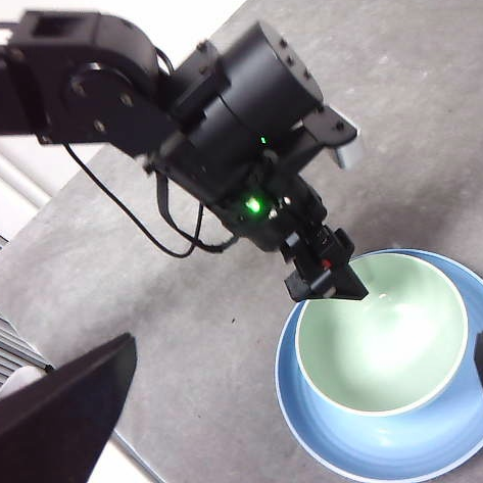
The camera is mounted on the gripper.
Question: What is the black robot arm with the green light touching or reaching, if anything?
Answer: Its gripper is at the rim of the pale green bowl.

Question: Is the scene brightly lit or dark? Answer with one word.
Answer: Bright

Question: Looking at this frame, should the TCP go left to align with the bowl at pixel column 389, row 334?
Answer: No

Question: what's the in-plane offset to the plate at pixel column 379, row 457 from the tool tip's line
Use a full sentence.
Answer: To center the plate at pixel column 379, row 457 on the tool axis, the gripper moves 55 millimetres right and 209 millimetres down.

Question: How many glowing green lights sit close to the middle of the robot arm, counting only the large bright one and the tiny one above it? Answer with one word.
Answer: Two

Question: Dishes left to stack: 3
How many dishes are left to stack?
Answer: There are 3 dishes left to stack.

